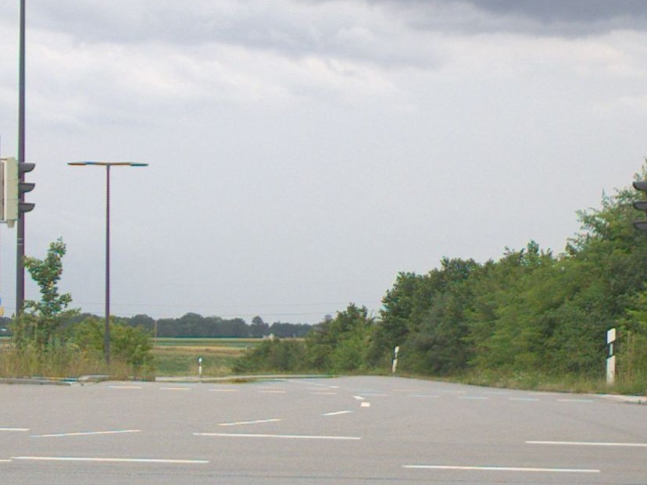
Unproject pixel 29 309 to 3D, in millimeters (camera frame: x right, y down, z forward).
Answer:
(-4387, 995, 39794)

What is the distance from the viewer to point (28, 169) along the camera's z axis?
40089mm

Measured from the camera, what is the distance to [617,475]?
66.3 ft

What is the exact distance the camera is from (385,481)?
63.3ft

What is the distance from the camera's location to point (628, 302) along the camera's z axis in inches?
2016

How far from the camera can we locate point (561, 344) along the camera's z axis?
54.4 metres

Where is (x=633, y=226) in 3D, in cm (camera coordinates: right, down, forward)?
(622, -31, 5414)

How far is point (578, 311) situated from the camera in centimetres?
5327

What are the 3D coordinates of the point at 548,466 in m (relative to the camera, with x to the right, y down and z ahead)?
(1.77, 1.76, 21.23)

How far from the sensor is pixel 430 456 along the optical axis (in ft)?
72.5

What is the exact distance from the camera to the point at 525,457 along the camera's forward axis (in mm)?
22025

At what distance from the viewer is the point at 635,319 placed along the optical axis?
165 ft
